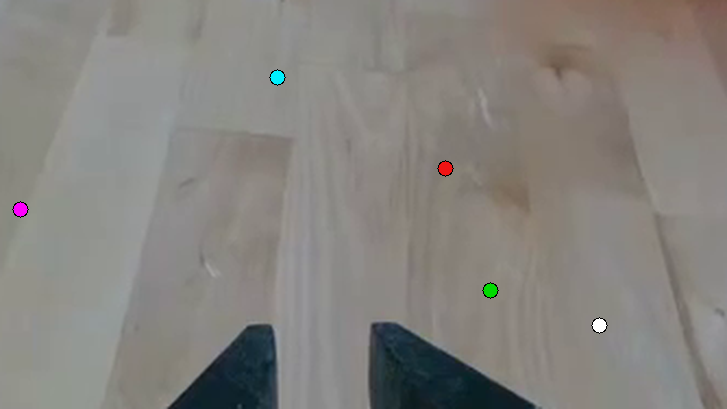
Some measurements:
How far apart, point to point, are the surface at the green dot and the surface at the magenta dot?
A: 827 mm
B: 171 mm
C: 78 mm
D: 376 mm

B

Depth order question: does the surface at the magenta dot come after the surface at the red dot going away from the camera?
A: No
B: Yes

A

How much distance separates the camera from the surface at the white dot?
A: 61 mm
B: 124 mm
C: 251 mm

C

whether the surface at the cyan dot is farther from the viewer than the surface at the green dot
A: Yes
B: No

A

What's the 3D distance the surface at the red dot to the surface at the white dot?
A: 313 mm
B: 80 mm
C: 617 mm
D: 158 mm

B

